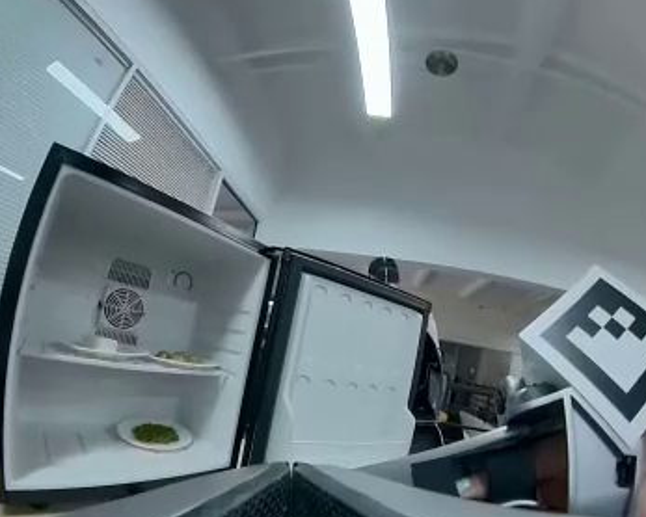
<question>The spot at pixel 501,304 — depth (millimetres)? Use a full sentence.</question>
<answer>The z-distance from the camera to the spot at pixel 501,304 is 3771 millimetres.</answer>
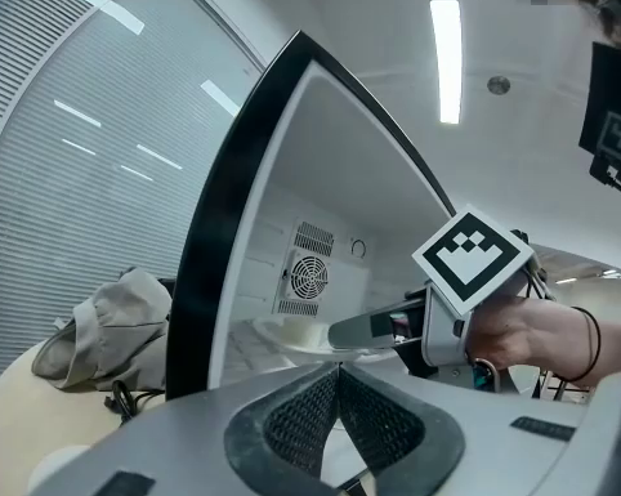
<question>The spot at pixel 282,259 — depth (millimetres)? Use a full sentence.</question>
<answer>The z-distance from the camera to the spot at pixel 282,259 is 337 millimetres.</answer>
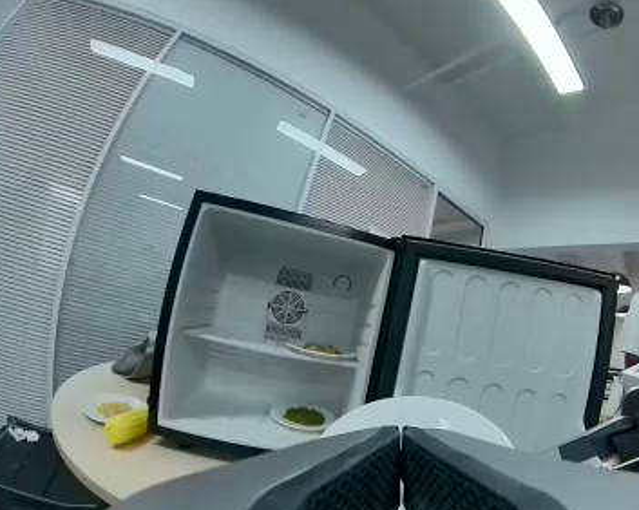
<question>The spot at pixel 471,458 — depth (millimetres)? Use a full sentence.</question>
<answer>The z-distance from the camera to the spot at pixel 471,458 is 60 millimetres.</answer>
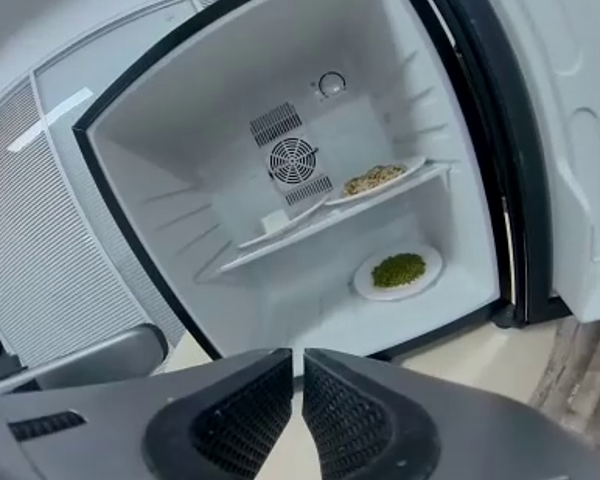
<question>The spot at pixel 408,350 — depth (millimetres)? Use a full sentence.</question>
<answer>The z-distance from the camera to the spot at pixel 408,350 is 280 millimetres.</answer>
